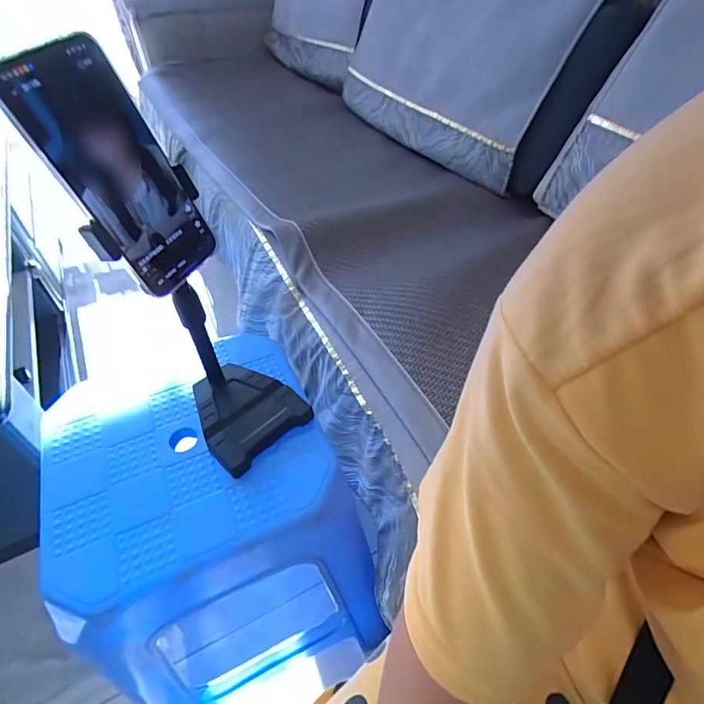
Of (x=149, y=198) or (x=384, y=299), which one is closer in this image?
(x=149, y=198)

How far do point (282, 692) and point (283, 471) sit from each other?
598mm

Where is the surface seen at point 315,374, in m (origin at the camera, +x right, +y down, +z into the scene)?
(-0.053, 0.034, 0.664)

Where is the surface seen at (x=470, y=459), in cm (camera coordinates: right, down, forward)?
(5.3, 4.8, 19.5)

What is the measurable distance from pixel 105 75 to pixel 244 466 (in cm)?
33.6

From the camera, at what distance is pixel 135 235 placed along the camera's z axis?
0.315 meters

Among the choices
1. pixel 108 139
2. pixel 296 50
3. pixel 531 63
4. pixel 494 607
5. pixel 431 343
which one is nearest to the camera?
pixel 494 607

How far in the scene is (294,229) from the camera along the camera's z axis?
726 millimetres

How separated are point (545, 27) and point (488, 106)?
0.470 feet

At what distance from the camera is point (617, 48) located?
0.713m

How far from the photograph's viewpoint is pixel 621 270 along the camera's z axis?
14.5 centimetres

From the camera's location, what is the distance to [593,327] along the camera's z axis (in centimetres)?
14.7

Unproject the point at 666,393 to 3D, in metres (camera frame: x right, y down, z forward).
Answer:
(0.098, 0.013, 0.135)

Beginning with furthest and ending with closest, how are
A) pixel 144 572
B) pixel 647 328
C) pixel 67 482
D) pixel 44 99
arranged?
1. pixel 67 482
2. pixel 144 572
3. pixel 44 99
4. pixel 647 328

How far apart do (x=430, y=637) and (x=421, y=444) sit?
27.9 centimetres

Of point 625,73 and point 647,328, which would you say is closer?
point 647,328

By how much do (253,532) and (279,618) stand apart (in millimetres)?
455

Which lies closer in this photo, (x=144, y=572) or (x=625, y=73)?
(x=144, y=572)

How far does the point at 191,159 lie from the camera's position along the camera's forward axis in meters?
1.075

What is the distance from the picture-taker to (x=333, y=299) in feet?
2.157

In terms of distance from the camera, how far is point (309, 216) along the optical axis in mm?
785

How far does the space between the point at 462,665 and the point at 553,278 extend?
7.25 inches

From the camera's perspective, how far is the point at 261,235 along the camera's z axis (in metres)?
0.776
